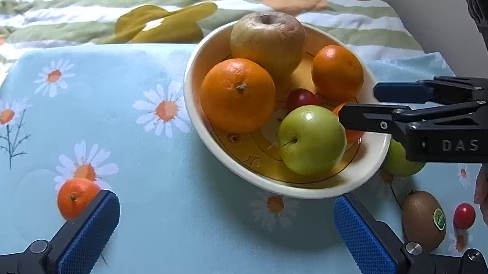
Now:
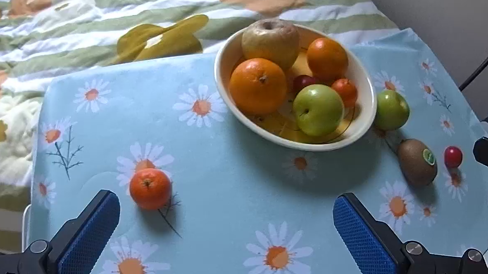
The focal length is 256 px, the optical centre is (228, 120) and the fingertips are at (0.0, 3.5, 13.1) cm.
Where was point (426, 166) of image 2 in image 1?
[433, 230]
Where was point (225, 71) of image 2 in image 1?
[200, 70]
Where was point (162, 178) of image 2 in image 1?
[92, 194]
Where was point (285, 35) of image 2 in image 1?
[285, 33]
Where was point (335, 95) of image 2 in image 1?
[337, 124]
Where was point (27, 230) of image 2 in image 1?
out of view
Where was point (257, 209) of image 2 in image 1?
[205, 254]
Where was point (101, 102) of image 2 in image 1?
[61, 86]
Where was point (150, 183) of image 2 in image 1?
[76, 199]
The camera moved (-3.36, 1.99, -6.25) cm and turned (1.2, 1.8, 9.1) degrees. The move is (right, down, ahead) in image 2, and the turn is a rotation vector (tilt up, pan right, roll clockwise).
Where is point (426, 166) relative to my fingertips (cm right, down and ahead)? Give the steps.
Same point in image 1: (433, 230)
Lens distortion: too large to triangulate
Depth ≈ 22.3 cm
Right of the camera ≈ 22.7 cm
Down from the camera ≈ 5.3 cm
Offset = (right, down, depth) - fingertips = (22.7, 5.3, 22.3) - (0.0, 3.5, 13.1) = (22.7, 1.8, 9.2) cm
Between the fingers? no
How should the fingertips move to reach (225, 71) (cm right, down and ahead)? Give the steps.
Same point in image 1: (200, 70)
Lens distortion: small
Without the rotation = (200, 70) rotated by (-1.2, -1.8, -9.1) degrees = (185, 81)
Disparity in x = 185 - 225 = -40 px
Pixels from centre = 185 - 228 = -43 px
Depth = (focal length · move right - pixels from centre · move ahead) / disparity = (256 · (-3.36) - (-43) · (-6.25)) / (-40) = (-860.16 - 268.75) / (-40) = -1128.91 / (-40) = 28.2 cm
Right of the camera = (x - centre x) · depth / focal length = (225 - 228) · 28.2 / 256 = -0.3 cm
Down from the camera = (y - centre y) · depth / focal length = (71 - 120) · 28.2 / 256 = -5.4 cm
Offset = (right, down, depth) - fingertips = (-0.3, -5.4, 28.2) - (0.0, 3.5, 13.1) = (-0.3, -8.9, 15.1) cm
Between the fingers? no
